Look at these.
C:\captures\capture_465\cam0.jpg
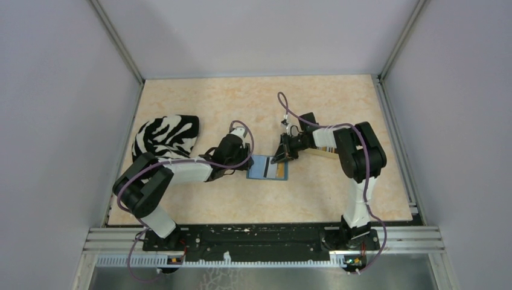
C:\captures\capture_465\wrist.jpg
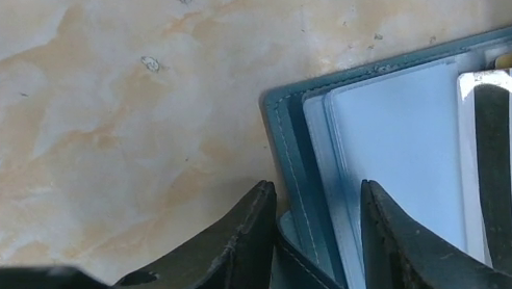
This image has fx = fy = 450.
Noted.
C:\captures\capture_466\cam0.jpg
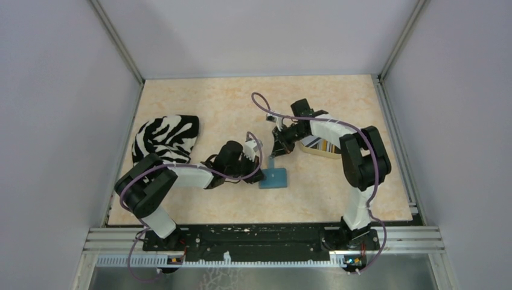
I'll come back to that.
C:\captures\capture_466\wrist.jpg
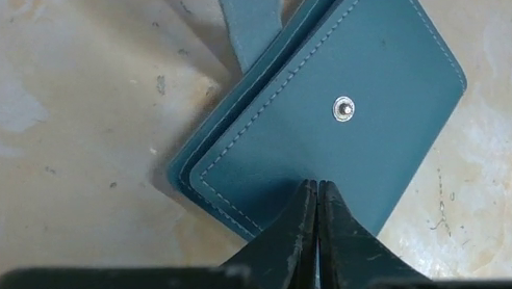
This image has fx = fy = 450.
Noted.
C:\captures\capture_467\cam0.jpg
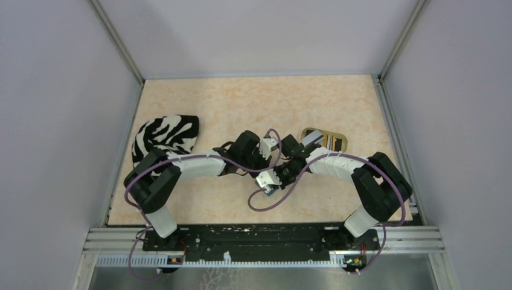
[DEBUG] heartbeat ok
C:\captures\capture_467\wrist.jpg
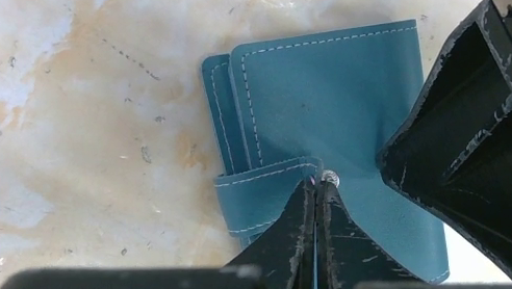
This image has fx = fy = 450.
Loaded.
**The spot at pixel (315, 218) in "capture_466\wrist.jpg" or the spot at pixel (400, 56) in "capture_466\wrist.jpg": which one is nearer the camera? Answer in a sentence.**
Weighing the spot at pixel (315, 218) in "capture_466\wrist.jpg" against the spot at pixel (400, 56) in "capture_466\wrist.jpg" for camera distance, the nearer is the spot at pixel (315, 218) in "capture_466\wrist.jpg".

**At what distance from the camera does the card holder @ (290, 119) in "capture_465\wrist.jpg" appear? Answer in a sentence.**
The picture puts the card holder @ (290, 119) in "capture_465\wrist.jpg" at a depth of 15.0 cm.

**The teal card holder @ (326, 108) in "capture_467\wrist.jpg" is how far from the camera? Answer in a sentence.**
The teal card holder @ (326, 108) in "capture_467\wrist.jpg" lies at roughly 15.6 cm from the camera.

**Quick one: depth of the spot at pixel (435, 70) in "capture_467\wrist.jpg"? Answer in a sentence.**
The camera depth at the spot at pixel (435, 70) in "capture_467\wrist.jpg" is 11.1 cm.

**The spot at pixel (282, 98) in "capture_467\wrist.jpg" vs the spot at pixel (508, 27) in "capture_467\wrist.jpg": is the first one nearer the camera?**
No

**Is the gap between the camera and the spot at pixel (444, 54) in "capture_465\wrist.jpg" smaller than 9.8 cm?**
No

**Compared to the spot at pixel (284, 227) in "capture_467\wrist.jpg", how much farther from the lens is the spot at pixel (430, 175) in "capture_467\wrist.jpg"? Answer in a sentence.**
From the viewpoint, the spot at pixel (430, 175) in "capture_467\wrist.jpg" is farther than the spot at pixel (284, 227) in "capture_467\wrist.jpg" by approximately 2.8 cm.

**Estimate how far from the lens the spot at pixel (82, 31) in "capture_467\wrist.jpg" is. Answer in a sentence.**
From where the picture was taken, the spot at pixel (82, 31) in "capture_467\wrist.jpg" is about 15.2 cm away.

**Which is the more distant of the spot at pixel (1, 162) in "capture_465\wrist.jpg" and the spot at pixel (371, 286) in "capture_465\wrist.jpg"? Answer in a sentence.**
Out of the spot at pixel (1, 162) in "capture_465\wrist.jpg" and the spot at pixel (371, 286) in "capture_465\wrist.jpg", the one further from the camera is the spot at pixel (1, 162) in "capture_465\wrist.jpg".

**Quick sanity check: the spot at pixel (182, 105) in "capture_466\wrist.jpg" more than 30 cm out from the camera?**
No

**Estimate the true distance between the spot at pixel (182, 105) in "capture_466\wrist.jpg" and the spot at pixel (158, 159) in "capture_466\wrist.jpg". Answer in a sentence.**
As the crow flies, the spot at pixel (182, 105) in "capture_466\wrist.jpg" to the spot at pixel (158, 159) in "capture_466\wrist.jpg" is 1.9 cm.

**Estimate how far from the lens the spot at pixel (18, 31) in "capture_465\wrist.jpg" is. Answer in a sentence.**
The spot at pixel (18, 31) in "capture_465\wrist.jpg" sits 13.8 cm from the camera.

